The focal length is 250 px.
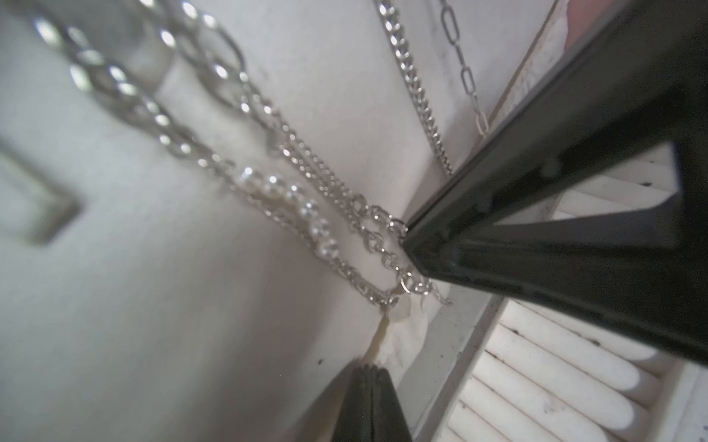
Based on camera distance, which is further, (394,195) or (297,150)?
(394,195)

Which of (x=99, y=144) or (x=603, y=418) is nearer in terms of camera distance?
(x=99, y=144)

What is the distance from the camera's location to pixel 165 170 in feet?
0.140

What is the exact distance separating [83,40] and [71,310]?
0.038 m

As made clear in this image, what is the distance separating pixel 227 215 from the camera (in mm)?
50

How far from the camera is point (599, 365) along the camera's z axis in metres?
0.115

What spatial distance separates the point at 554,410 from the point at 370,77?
0.507ft

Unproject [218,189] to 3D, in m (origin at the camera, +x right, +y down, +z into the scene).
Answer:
(-0.028, -0.008, 0.048)

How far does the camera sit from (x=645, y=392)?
107 mm

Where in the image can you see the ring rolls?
[536,367]

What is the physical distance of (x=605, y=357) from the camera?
11.5cm

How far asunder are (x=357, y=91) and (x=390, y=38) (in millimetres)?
17

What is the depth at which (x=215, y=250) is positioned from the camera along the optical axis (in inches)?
1.97

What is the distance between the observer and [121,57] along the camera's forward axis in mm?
38

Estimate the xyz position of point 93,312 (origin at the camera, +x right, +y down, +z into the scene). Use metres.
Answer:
(-0.044, 0.012, 0.040)

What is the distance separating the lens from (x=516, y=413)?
12.1cm
